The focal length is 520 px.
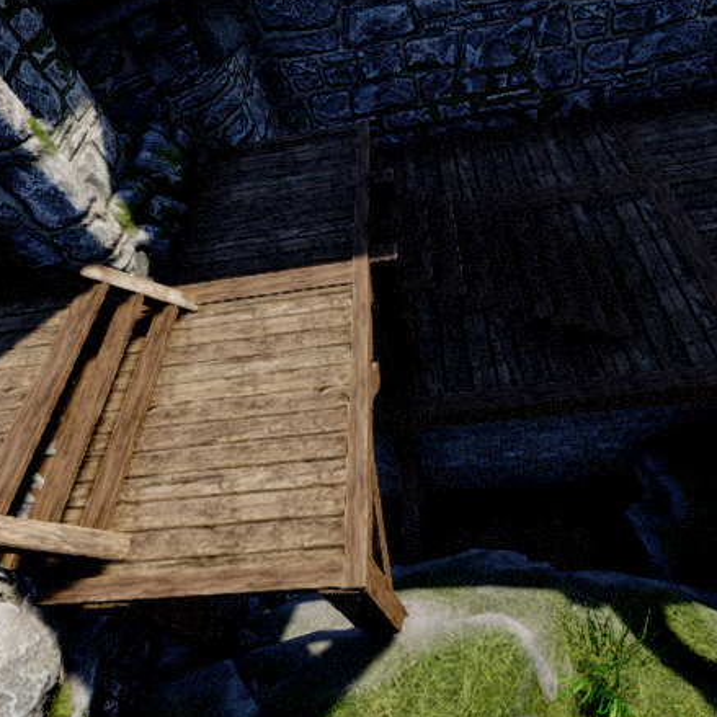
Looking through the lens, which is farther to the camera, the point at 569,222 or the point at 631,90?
the point at 631,90

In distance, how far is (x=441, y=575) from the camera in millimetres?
6241

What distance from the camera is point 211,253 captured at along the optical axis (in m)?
6.15

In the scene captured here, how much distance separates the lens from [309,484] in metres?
4.17

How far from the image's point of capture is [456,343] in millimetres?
7128

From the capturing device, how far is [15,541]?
3.89m

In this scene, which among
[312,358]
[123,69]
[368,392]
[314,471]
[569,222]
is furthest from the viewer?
[569,222]

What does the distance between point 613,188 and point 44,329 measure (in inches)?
323

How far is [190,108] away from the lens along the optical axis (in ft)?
23.7

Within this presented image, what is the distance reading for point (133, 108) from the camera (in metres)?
6.74

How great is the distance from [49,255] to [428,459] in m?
6.15

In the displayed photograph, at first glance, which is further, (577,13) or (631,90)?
(631,90)

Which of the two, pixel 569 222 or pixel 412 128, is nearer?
pixel 569 222

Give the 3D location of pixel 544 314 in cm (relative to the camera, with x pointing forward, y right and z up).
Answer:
(605, 220, 54)

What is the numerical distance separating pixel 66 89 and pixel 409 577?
21.4ft

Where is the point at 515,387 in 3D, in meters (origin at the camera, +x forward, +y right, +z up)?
(6.51, 1.97, -0.35)

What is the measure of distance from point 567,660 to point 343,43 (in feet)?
30.5

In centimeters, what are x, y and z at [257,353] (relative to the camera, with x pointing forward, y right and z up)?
(508, -96, 7)

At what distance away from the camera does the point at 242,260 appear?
5.95 meters

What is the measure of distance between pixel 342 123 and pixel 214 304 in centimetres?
600

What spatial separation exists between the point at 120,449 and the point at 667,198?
8.26 metres

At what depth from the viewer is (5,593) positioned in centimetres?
392

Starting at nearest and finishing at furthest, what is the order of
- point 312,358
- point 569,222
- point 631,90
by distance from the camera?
1. point 312,358
2. point 569,222
3. point 631,90
